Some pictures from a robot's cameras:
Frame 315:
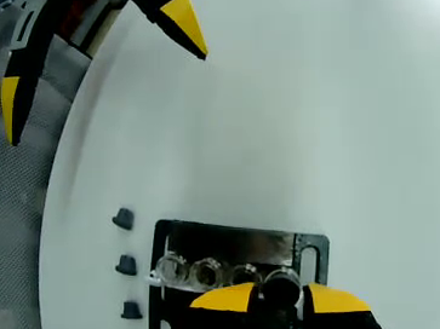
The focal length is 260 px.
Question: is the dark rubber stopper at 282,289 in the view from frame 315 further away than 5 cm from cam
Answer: yes

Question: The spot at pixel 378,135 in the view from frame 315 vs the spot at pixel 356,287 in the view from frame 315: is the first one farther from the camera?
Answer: yes

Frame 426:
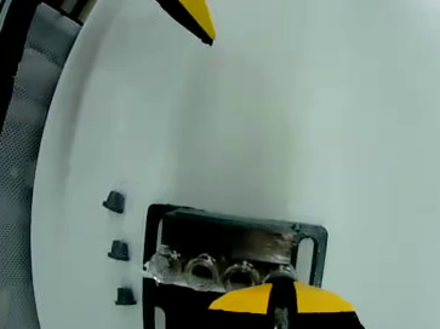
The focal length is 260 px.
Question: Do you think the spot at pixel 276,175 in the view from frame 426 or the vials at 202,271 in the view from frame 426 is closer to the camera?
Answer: the vials at 202,271 in the view from frame 426

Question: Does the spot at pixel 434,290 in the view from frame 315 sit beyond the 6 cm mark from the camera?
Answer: yes

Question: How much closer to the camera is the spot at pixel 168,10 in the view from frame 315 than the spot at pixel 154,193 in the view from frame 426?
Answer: 5.8 cm

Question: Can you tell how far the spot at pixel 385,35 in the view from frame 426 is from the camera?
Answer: 19.4 cm

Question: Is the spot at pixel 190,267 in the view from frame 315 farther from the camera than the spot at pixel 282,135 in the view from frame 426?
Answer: no

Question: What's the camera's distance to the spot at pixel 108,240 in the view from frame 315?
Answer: 21.8 cm

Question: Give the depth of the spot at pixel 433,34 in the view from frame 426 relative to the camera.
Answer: 18.5 cm

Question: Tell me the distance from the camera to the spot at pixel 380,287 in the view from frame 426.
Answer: 16.2 cm

